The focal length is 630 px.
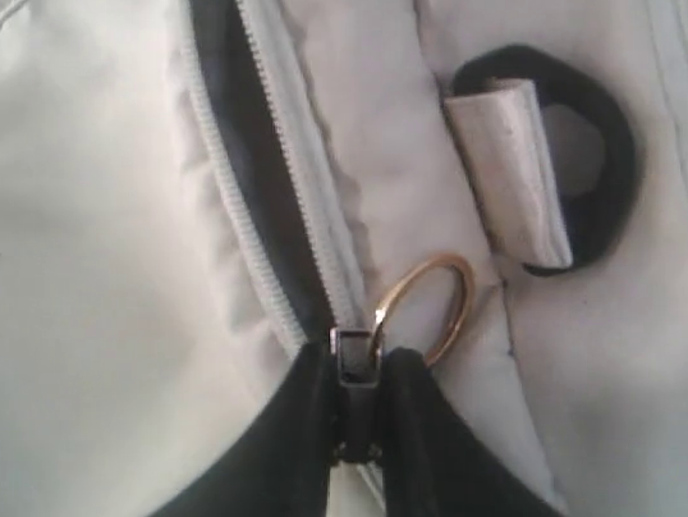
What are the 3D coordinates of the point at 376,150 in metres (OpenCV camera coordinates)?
(0.006, -0.021, 0.120)

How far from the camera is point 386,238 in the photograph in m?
0.122

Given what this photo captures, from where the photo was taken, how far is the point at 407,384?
101mm

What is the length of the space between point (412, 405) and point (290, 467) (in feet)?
0.077

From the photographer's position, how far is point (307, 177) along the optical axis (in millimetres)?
115

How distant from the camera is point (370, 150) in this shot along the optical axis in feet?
0.393

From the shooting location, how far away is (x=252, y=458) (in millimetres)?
80

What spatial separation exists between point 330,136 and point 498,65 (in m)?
0.039

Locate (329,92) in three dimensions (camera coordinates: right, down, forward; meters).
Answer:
(-0.003, -0.031, 0.116)

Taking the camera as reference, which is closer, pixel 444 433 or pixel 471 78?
pixel 444 433

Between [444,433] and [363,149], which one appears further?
[363,149]

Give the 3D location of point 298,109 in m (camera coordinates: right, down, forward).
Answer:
(-0.008, -0.027, 0.114)

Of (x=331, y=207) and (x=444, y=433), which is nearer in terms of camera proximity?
(x=444, y=433)

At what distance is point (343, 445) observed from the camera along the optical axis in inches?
4.47

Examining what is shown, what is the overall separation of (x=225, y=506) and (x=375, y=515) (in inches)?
2.66

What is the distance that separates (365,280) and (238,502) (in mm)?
57

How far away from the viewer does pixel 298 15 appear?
0.114 metres

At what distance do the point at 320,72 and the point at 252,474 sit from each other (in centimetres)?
7.2

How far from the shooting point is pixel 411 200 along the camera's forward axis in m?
0.125

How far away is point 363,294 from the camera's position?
0.390 feet
